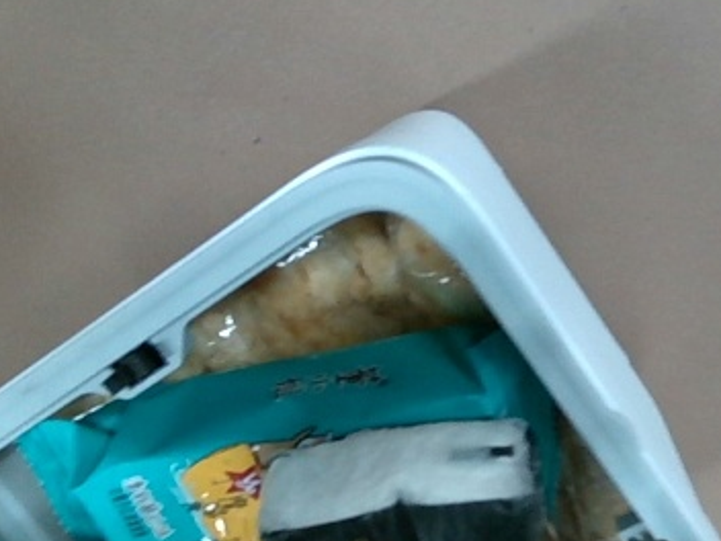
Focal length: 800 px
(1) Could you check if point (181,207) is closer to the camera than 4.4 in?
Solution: No
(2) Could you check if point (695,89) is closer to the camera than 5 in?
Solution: No
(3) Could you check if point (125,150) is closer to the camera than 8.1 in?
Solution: No
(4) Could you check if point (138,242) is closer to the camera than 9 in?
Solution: No
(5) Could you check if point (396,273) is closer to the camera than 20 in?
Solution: Yes
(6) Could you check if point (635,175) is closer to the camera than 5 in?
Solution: No
